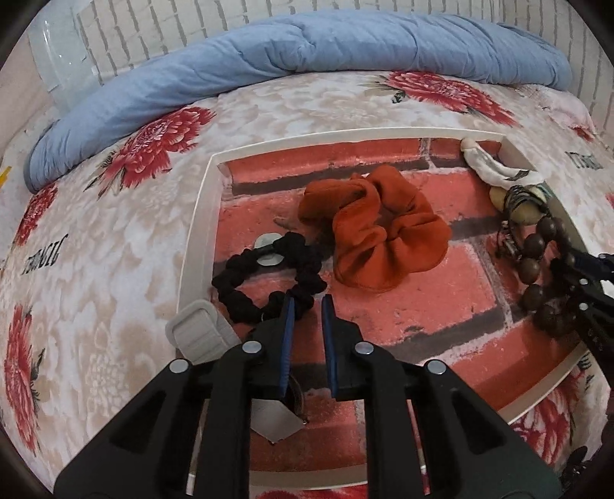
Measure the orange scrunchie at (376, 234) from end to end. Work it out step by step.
Physical size ~ 6.4 cm
Edges: (346, 179), (407, 276)
Size in the image = sqrt((407 - 346)**2 + (276 - 179)**2) = 115 px
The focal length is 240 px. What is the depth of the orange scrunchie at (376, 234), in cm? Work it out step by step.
Depth = focal length * physical size / size in the image = 240 * 6.4 / 115 = 13.4 cm
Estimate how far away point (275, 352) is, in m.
0.077
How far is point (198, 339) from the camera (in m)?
0.088
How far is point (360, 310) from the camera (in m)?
0.137
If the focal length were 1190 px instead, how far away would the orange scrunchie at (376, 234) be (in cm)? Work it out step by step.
Depth = focal length * physical size / size in the image = 1190 * 6.4 / 115 = 66.2 cm
